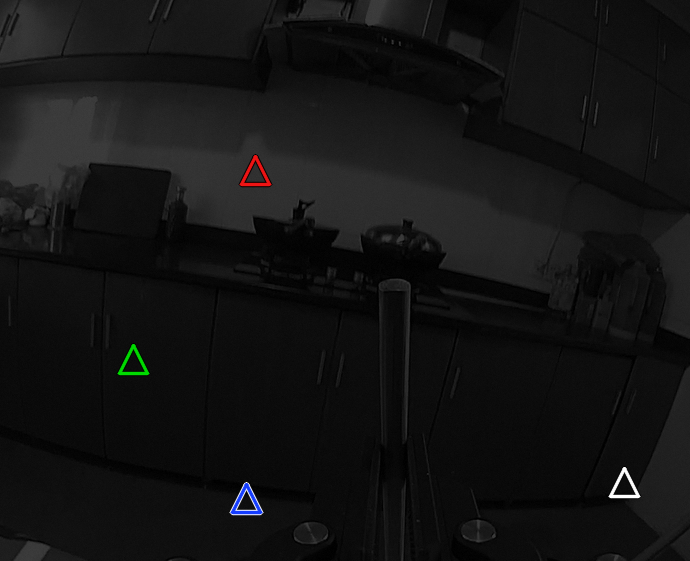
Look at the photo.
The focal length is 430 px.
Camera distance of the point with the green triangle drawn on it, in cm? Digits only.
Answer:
126
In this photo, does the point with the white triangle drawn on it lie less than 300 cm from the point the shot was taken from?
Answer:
yes
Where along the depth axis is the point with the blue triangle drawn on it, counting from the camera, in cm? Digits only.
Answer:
137
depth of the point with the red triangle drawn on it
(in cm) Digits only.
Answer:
177
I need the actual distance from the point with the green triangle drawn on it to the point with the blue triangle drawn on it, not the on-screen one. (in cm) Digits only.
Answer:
62
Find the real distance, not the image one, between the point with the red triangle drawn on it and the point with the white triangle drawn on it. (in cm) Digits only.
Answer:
218
